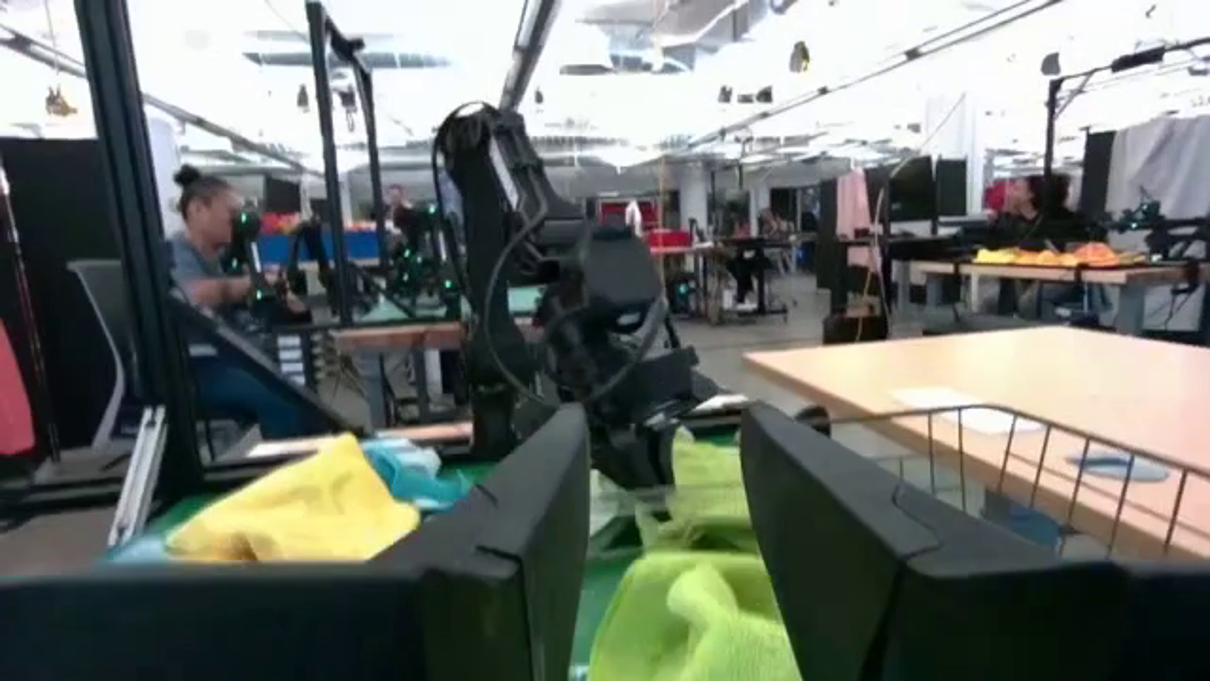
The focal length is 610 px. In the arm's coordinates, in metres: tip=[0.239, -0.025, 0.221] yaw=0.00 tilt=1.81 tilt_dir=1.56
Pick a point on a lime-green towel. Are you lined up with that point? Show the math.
Lime-green towel: at (694, 602)
Where the gripper would land, going straight down: below the image
Gap right in the image ≈ 0.030 m
Gap up in the image ≈ 0.174 m
Image right, in the arm's axes = (cos(yaw), sin(yaw)) = (cos(0.00), sin(0.00)) = (1.000, 0.000)
Image up, in the arm's axes = (-sin(yaw), cos(yaw)) = (0.000, 1.000)
Move = gap right × image right + gap up × image up = 0.030 × (1.000, 0.000) + 0.174 × (0.000, 1.000) = (0.030, 0.174) m
Goal = tip + move = (0.239, -0.025) + (0.030, 0.174) = (0.269, 0.149) m
Length of the move = √(0.030² + 0.174²) = 0.177 m
Lined up (within 0.02 m)? 0.177 ≥ 0.02, so no
